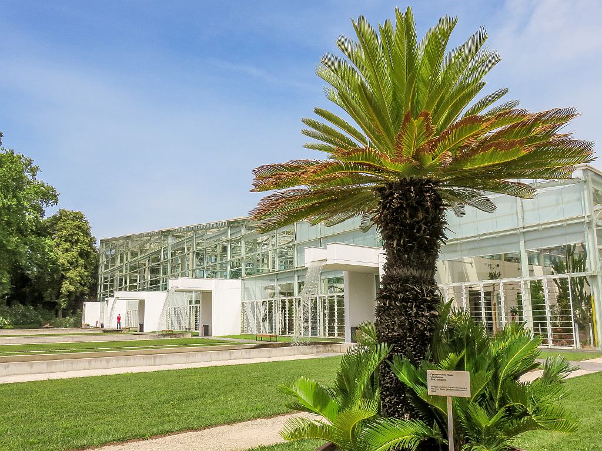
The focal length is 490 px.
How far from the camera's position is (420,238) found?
19.2 ft

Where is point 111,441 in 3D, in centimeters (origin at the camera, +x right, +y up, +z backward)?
(-247, -283, -641)

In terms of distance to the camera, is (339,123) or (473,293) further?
(473,293)

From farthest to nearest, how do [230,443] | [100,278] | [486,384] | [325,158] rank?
[100,278] → [325,158] → [230,443] → [486,384]

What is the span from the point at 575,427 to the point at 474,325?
167cm

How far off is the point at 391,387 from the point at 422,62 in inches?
161

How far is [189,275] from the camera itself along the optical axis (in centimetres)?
4456

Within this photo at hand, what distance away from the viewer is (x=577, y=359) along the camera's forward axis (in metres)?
14.0

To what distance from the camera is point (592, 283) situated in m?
16.2

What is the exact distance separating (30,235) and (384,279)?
35061 mm

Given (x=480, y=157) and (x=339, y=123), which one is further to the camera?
(x=339, y=123)

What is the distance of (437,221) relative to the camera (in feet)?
19.7

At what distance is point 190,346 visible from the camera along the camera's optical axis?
22.5 m

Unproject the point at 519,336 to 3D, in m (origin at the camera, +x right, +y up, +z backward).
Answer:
(2.41, -1.22, -5.39)

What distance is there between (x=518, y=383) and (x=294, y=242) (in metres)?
27.3

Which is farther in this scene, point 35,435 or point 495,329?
point 495,329

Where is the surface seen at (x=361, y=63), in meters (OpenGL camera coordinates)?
(0.83, 2.25, -6.78)

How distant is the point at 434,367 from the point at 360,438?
1115mm

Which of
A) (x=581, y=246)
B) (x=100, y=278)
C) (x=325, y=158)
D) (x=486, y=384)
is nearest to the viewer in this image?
(x=486, y=384)

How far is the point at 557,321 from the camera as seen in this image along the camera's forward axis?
16891 millimetres

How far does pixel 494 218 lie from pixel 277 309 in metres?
17.4

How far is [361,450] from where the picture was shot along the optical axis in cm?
454

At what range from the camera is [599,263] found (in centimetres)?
1630
